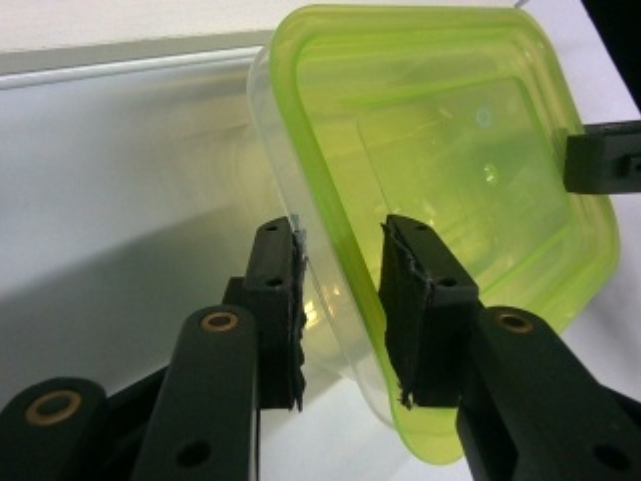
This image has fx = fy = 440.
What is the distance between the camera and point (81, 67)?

12.3 centimetres

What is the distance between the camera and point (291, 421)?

13.3 centimetres

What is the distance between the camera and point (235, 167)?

14.8 centimetres

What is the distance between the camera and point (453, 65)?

17.9 centimetres

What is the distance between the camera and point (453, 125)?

18.3 centimetres

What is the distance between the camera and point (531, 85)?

18.7 centimetres

